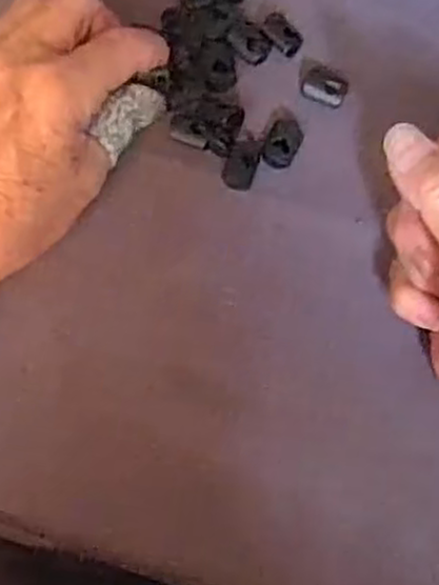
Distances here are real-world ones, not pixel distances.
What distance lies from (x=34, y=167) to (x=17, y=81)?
0.03 meters

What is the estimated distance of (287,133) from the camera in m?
0.36

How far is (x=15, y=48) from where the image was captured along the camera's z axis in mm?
300

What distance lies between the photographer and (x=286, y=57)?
0.37m

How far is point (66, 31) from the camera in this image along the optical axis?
31.5 cm

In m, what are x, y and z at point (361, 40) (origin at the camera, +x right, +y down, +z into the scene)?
(0.069, -0.123, 0.388)

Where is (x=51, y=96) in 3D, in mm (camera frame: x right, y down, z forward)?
(-62, -73, 294)

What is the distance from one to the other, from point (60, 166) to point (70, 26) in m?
0.06

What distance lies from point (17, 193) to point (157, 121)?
3.26 inches

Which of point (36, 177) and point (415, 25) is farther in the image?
point (415, 25)

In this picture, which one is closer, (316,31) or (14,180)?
(14,180)

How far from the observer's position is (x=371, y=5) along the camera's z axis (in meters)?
0.40

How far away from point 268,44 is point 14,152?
0.467ft

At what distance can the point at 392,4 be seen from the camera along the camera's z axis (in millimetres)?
397

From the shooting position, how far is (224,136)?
355mm

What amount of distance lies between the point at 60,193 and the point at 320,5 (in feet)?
0.56

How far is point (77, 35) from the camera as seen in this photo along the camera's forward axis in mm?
320

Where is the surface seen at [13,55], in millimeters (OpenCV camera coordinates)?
(-78, -89, 298)

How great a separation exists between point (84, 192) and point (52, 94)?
4.4 cm

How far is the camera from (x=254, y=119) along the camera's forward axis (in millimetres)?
366
